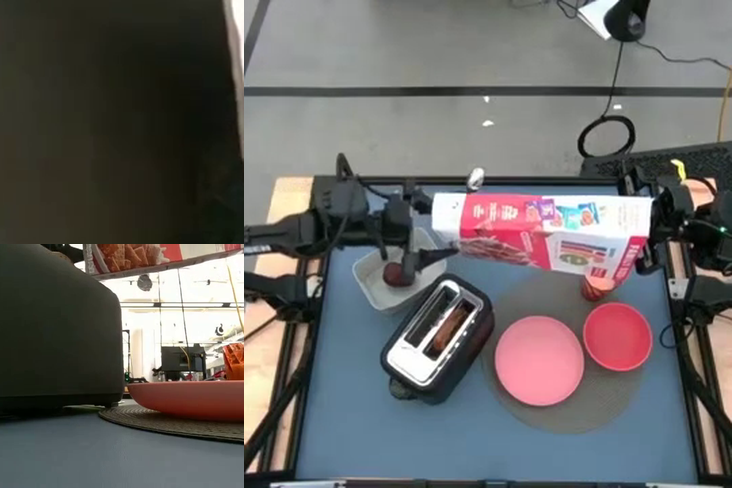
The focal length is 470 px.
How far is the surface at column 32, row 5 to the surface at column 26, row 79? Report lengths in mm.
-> 27mm
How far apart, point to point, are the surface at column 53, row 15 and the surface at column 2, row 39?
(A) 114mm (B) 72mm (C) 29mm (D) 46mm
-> (C) 29mm
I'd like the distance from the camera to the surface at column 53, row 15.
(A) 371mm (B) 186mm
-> (B) 186mm
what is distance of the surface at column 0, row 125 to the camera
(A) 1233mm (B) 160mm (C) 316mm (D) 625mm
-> (B) 160mm
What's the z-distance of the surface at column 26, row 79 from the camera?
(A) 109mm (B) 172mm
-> (B) 172mm
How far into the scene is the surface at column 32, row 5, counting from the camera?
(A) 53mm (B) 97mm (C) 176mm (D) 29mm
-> (C) 176mm
